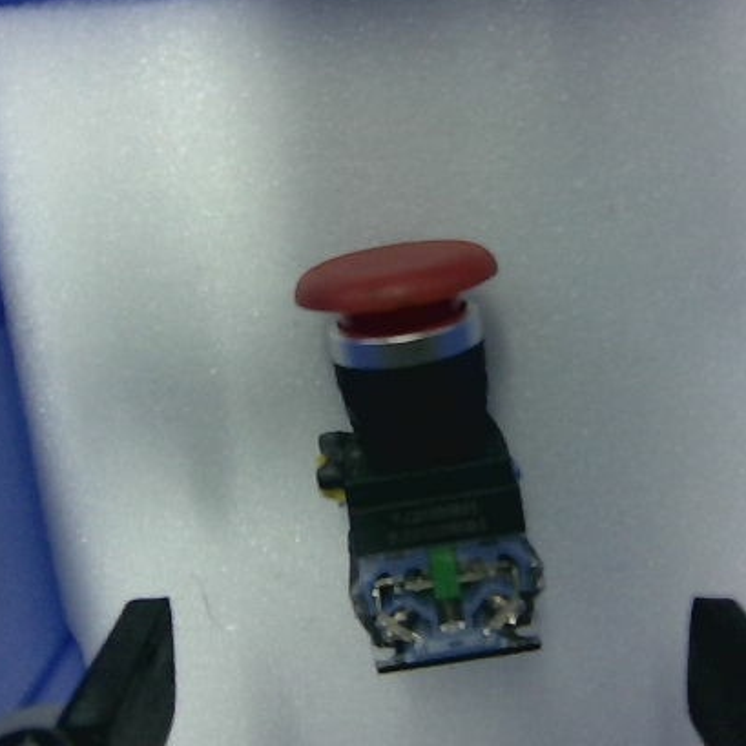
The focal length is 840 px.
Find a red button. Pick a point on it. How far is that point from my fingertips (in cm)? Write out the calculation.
Where the fingertips would meet: at (438, 614), depth ~ 16.0 cm
Red button: at (394, 289), depth ~ 16.1 cm
Ahead = object depth - fingertip depth = 16.1 - 16.0 = 0.1 cm
Right of the fingertips ~ -0.8 cm
Down from the fingertips ~ -6.2 cm
Straight-line distance = sqrt(ahead**2 + right**2 + down**2) = sqrt(0.1**2 + (-0.8)**2 + (-6.2)**2) = 6.3 cm
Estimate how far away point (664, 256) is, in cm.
19.1
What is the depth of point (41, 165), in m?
0.186
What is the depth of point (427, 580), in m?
0.176
